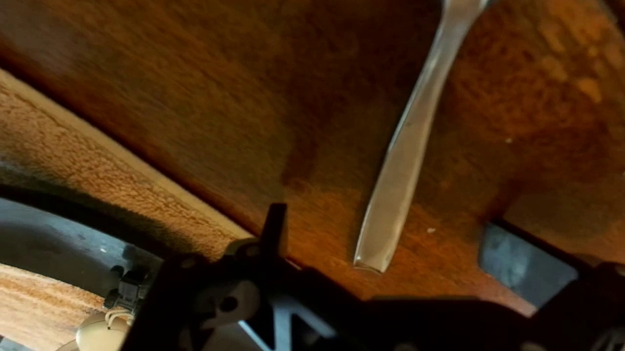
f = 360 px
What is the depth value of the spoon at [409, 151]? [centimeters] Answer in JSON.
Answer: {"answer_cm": 12.5}
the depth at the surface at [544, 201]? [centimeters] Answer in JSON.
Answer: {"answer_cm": 13.2}
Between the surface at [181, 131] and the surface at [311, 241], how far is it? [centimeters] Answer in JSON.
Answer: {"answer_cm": 8.2}
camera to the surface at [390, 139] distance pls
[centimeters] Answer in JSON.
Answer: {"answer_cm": 12.5}
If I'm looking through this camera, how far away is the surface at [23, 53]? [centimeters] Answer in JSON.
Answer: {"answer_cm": 12.9}
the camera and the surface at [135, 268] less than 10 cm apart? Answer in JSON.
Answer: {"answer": false}
